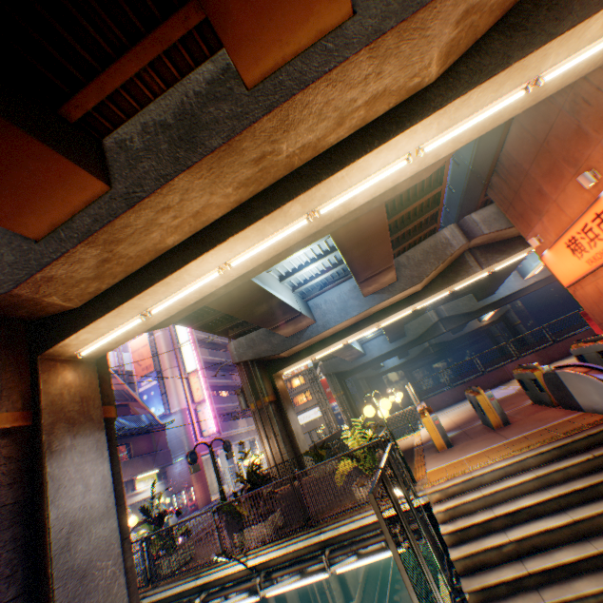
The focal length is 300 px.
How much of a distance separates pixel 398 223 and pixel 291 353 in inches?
407

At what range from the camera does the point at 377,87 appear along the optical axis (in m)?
5.49

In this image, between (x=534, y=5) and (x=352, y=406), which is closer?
(x=534, y=5)

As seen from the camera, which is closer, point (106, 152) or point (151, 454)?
point (106, 152)

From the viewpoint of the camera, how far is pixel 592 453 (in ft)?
18.1

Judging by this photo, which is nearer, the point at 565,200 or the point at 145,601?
the point at 145,601

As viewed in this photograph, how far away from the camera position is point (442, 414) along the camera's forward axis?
56.7 ft

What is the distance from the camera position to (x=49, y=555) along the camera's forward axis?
6085mm

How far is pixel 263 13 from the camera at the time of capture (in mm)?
4621

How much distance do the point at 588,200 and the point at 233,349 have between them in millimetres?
18418

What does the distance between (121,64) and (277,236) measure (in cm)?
417

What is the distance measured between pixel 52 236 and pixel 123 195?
1911 millimetres

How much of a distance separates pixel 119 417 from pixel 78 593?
20.8m

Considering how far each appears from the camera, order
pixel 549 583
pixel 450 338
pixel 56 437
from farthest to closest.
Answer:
pixel 450 338, pixel 56 437, pixel 549 583

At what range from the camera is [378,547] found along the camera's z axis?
8.57 m

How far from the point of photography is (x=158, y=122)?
20.0 ft

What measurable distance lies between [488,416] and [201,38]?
11722 mm

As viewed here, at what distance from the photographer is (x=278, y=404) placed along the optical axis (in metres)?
19.7

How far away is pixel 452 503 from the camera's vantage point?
5.98m

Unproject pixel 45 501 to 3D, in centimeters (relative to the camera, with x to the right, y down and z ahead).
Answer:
(-545, 426, 647)

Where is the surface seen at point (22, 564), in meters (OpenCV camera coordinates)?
(-5.42, 5.10, 5.91)

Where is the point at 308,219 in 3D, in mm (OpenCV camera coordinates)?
(160, -1858, 6875)

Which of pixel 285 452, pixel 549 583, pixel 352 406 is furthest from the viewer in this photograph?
pixel 352 406
